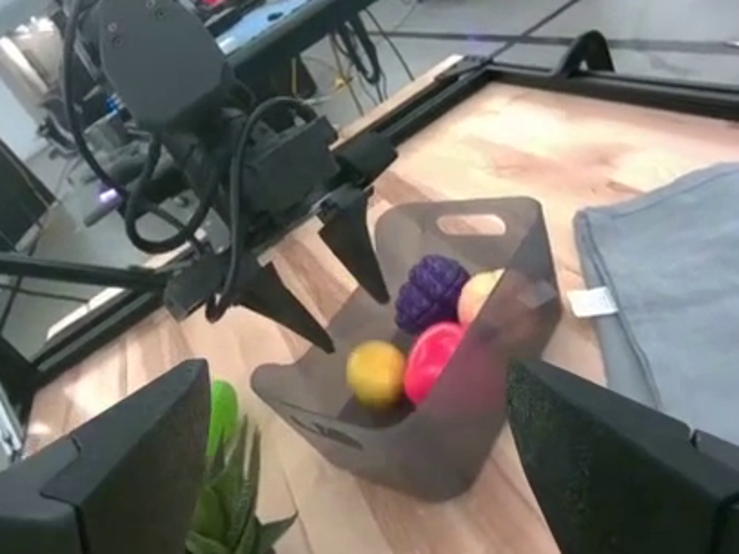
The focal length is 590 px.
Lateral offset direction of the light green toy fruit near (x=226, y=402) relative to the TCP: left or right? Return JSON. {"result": "left"}
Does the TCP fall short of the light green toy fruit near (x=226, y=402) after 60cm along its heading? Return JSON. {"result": false}
